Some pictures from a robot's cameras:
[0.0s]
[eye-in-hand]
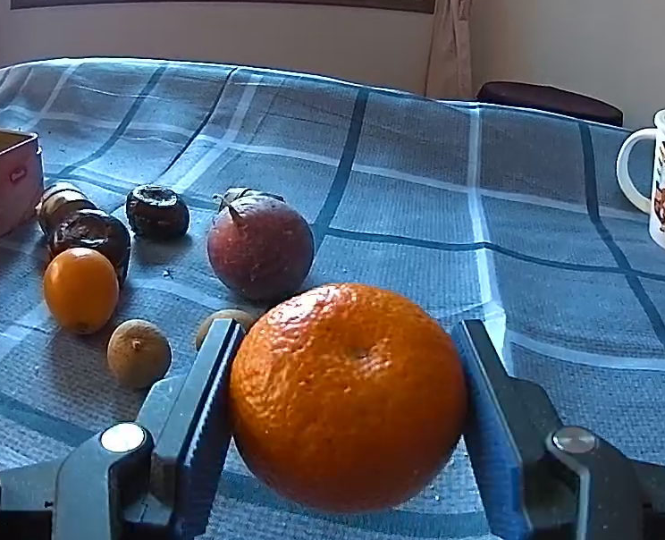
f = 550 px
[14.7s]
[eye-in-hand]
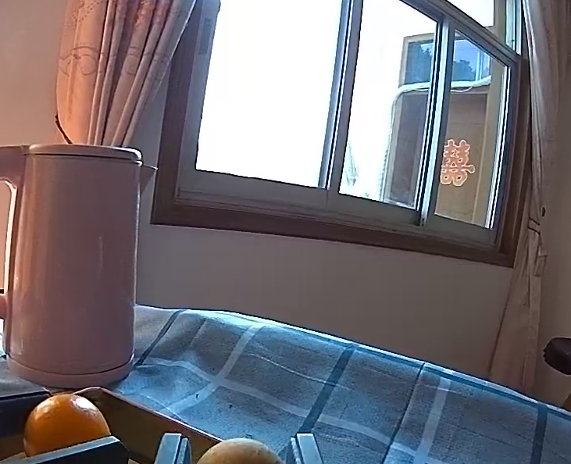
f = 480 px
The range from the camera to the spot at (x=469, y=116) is 212 cm.
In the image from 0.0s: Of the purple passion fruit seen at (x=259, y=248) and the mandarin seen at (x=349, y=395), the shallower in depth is the mandarin.
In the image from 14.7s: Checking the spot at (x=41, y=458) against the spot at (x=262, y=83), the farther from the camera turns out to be the spot at (x=262, y=83).
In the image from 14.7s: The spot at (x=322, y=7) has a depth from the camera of 154 cm.
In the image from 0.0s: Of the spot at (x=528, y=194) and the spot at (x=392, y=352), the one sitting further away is the spot at (x=528, y=194).
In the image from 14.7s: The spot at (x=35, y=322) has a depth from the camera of 40 cm.
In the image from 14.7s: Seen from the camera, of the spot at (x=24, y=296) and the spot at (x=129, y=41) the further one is the spot at (x=129, y=41).
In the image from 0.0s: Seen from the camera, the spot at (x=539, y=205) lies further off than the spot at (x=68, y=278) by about 20 cm.
